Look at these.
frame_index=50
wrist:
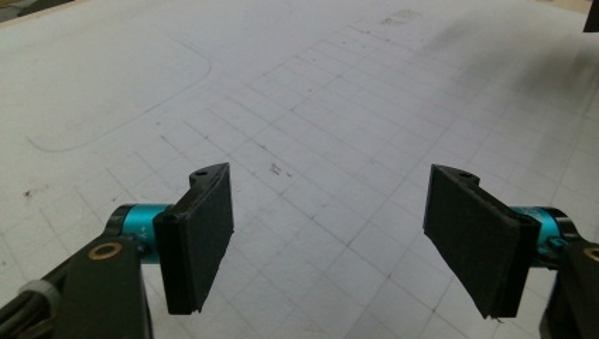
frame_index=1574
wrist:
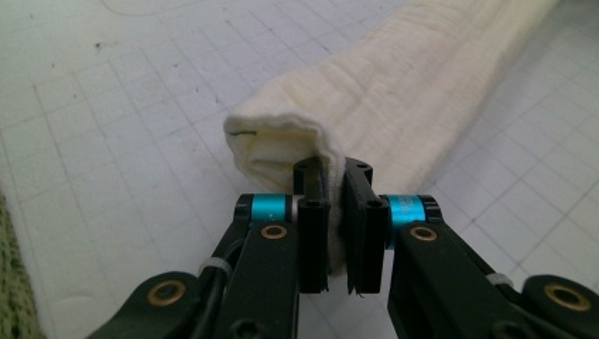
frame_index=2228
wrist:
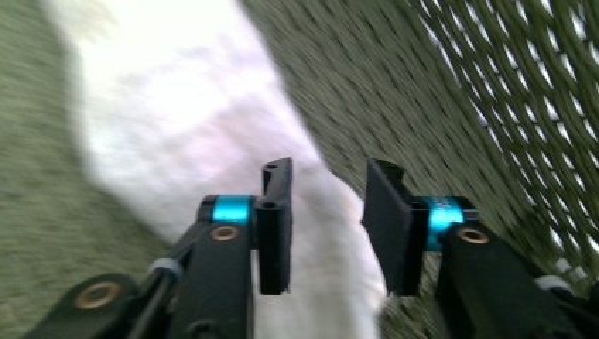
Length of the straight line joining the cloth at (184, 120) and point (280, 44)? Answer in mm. 61
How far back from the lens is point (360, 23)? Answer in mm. 158
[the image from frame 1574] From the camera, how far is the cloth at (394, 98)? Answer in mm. 160
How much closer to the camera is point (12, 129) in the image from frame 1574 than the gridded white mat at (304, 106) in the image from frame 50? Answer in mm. 82
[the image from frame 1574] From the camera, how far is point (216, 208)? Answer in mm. 134
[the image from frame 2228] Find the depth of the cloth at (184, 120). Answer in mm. 147
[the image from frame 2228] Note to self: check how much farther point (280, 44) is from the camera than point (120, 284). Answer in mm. 99
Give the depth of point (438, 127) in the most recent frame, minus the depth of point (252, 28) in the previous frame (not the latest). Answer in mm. -42
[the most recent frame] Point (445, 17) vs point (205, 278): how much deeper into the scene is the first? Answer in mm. 90
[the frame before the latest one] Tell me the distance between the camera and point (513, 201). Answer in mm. 147
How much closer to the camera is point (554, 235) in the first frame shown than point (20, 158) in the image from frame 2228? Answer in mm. 65
